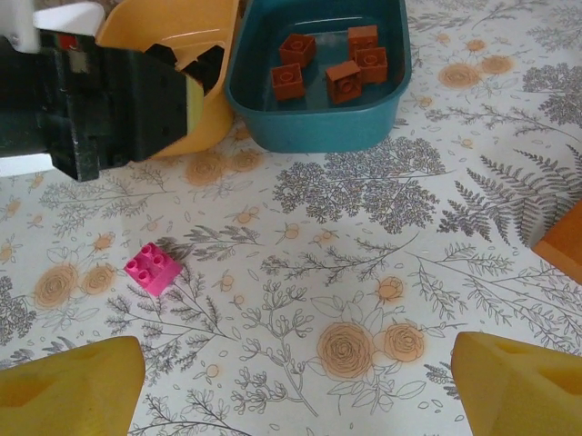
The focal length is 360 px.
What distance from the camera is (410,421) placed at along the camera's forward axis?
0.221m

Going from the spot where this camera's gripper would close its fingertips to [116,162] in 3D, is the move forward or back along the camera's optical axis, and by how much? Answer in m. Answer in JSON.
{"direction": "forward", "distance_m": 0.103}

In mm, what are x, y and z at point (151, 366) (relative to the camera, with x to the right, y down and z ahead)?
(-107, 112, 266)

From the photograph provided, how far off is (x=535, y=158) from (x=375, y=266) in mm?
174

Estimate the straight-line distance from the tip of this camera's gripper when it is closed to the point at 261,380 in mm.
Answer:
176

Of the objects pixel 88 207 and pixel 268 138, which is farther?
pixel 88 207

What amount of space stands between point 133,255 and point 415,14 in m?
0.431

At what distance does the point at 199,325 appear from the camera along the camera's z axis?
0.276 meters

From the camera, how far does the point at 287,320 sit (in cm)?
26.8

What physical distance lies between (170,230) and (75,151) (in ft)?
0.551

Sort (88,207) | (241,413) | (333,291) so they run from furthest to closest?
(88,207) > (333,291) > (241,413)

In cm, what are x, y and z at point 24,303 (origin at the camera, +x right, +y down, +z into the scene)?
(-23.9, 7.6, 31.1)

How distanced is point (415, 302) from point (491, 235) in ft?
0.274

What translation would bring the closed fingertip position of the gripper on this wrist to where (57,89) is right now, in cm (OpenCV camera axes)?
(-11.1, -9.5, 7.0)

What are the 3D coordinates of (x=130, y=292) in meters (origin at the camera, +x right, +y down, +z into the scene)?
(-0.139, 0.064, 0.301)

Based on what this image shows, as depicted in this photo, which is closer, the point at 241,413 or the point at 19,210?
the point at 241,413

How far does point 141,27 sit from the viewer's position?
17.87 inches

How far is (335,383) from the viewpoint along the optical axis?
0.787ft

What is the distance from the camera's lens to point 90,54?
0.553 ft

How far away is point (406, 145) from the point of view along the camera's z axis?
336 mm

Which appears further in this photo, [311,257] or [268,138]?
[268,138]

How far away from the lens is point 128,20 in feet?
1.446

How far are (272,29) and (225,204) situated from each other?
0.245 m

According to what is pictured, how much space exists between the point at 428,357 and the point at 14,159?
434 millimetres

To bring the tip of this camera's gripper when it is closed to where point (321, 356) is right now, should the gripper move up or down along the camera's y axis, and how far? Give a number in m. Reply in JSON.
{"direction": "down", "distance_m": 0.063}

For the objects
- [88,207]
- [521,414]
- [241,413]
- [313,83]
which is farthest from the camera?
[313,83]

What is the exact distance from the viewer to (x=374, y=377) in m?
0.238
